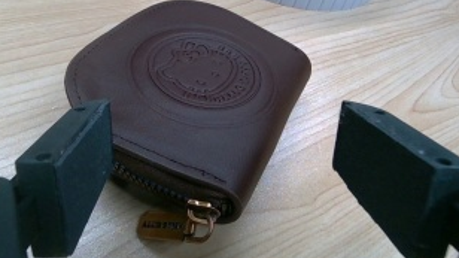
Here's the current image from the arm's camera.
Find the true width of the brown leather pouch. (in cm) Roughly is fine.
=> 9 centimeters
